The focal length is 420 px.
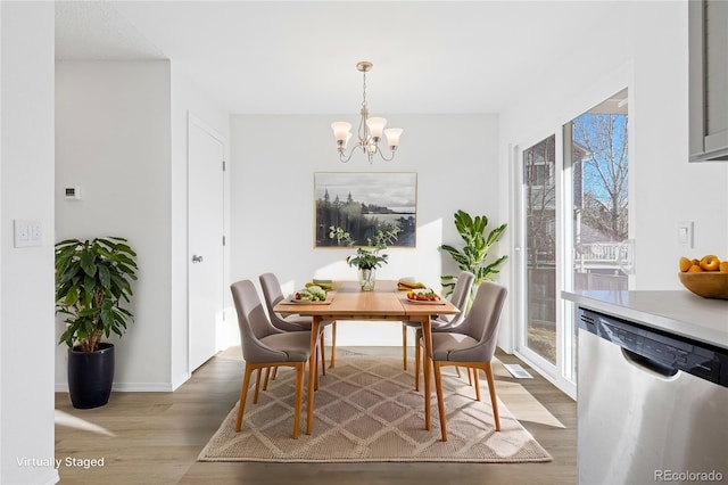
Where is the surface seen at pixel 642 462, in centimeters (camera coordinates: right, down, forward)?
(73, 58, 111)

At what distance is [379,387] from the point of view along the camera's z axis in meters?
3.22

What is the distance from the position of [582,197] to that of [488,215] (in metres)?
1.67

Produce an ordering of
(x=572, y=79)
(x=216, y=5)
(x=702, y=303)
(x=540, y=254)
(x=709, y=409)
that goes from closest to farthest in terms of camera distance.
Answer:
(x=709, y=409) → (x=702, y=303) → (x=216, y=5) → (x=572, y=79) → (x=540, y=254)

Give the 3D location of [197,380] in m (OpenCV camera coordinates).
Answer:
(-1.37, 1.14, 3.46)

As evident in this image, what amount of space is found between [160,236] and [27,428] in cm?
169

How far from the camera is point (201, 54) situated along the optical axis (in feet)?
10.4

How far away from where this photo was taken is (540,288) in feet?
12.3

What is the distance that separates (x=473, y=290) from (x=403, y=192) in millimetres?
1329

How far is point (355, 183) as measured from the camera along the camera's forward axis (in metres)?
4.71

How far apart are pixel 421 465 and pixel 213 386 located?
1.90 meters

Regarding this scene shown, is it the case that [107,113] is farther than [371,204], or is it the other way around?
[371,204]

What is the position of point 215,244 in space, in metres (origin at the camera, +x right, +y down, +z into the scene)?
(-1.50, 0.02, 4.25)

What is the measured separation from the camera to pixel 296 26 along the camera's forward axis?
2.77 meters

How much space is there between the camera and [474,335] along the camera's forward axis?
9.49 feet

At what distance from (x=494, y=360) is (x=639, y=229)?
219 cm

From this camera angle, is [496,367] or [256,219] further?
[256,219]

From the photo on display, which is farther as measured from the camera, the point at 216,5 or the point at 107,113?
the point at 107,113

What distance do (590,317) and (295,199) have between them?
148 inches

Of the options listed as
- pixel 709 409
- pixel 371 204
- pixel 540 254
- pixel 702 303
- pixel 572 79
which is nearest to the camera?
pixel 709 409

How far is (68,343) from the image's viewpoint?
9.21 ft

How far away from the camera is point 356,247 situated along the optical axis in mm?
4727

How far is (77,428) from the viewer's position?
259cm
